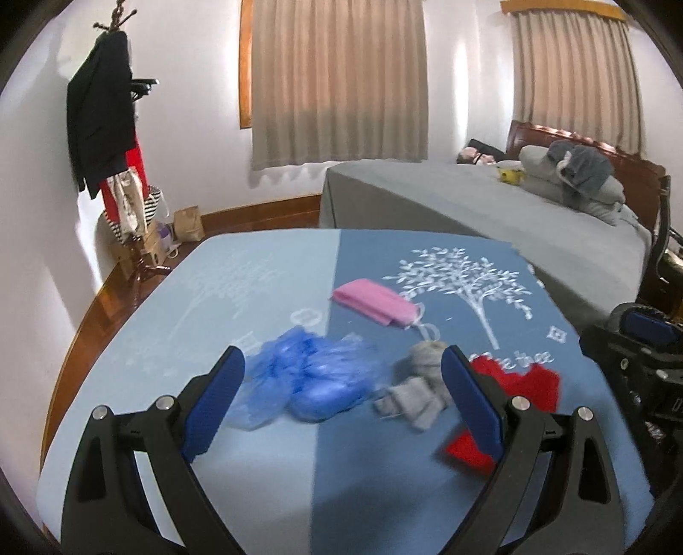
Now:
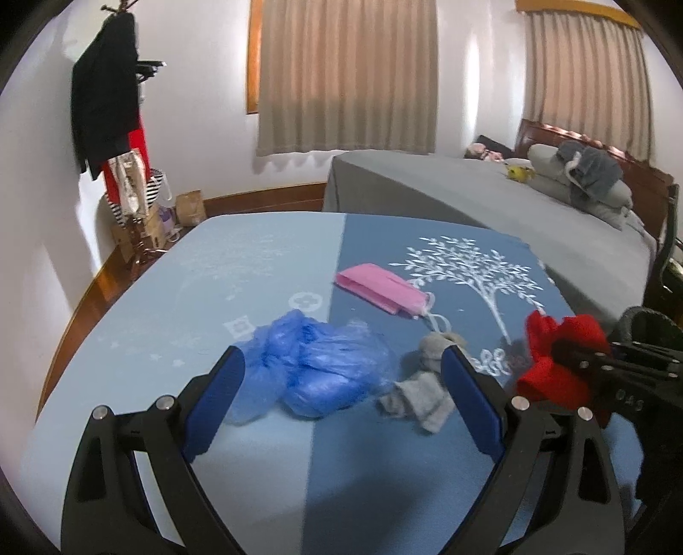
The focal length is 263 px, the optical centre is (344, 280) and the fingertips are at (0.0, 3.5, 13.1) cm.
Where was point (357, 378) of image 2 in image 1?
[354, 384]
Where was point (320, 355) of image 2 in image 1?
[321, 365]
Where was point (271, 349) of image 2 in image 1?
[278, 361]
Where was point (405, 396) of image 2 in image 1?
[398, 399]
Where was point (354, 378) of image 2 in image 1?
[351, 383]
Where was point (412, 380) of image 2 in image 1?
[403, 384]
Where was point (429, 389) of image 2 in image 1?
[419, 392]
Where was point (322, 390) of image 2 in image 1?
[323, 395]
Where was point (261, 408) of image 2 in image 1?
[271, 414]
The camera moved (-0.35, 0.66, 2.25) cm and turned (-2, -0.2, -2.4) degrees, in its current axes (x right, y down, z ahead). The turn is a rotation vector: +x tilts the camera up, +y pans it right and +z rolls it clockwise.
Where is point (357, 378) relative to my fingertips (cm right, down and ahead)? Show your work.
In image 1: (354, 384)
Lens distortion: small
Corrected for the turn = (354, 384) rotated by (2, 0.2, 2.4) degrees = (351, 374)
Disparity in x = 351 − 357 = -6 px, too small to triangulate
Depth ≈ 14.8 cm
Right of the camera ≈ 0.8 cm
Down from the camera ≈ 5.8 cm
Offset = (right, down, depth) − fingertips = (0.8, 5.8, 14.8) − (0.0, 3.5, 13.1) = (0.8, 2.3, 1.7) cm
Between the fingers? no
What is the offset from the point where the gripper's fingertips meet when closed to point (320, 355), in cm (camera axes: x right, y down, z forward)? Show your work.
In image 1: (321, 365)
Lens distortion: small
Corrected for the turn = (321, 365) rotated by (2, 0.2, 2.4) degrees = (319, 354)
Disparity in x = 319 − 320 = -1 px, too small to triangulate
Depth ≈ 14.9 cm
Right of the camera ≈ -1.4 cm
Down from the camera ≈ 4.4 cm
Offset = (right, down, depth) − fingertips = (-1.4, 4.4, 14.9) − (0.0, 3.5, 13.1) = (-1.4, 0.9, 1.8) cm
Between the fingers? no
